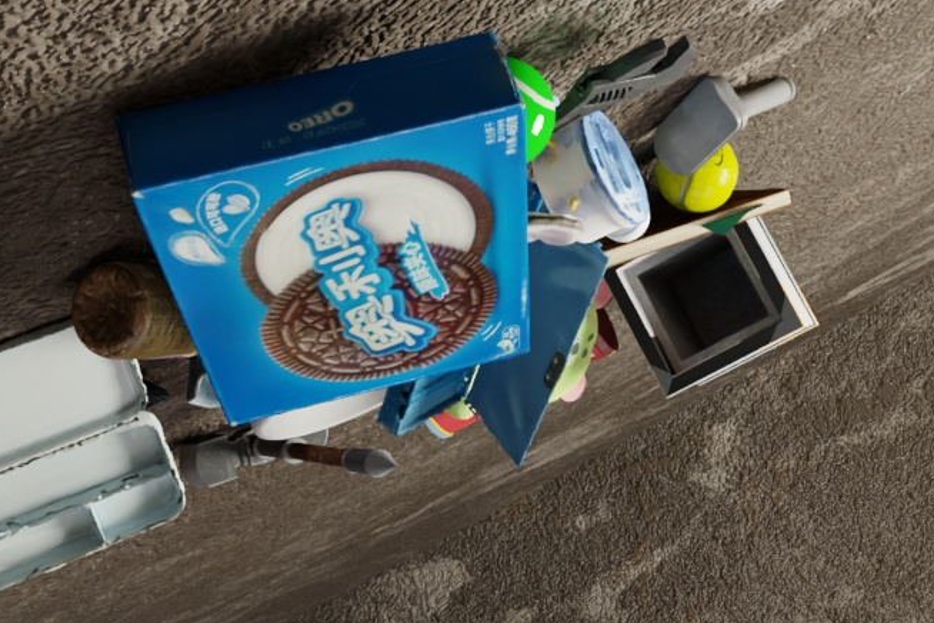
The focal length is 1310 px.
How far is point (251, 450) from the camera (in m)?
1.153
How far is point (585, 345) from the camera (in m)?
1.347
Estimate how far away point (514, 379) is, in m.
0.960
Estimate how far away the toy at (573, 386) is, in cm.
126.2
